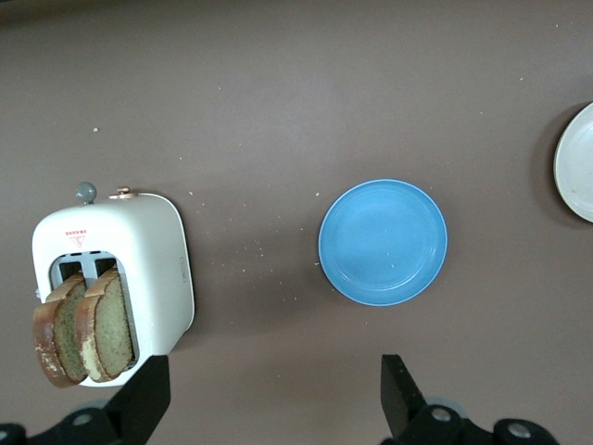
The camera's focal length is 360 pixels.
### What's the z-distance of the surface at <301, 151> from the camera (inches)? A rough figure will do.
About 22 in

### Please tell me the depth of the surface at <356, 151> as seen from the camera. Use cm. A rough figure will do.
About 55 cm

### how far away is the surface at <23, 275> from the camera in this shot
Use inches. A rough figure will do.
About 23 in

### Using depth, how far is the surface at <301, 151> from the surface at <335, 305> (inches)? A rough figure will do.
About 10 in

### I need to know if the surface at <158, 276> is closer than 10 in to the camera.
No

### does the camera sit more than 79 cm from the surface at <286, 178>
No

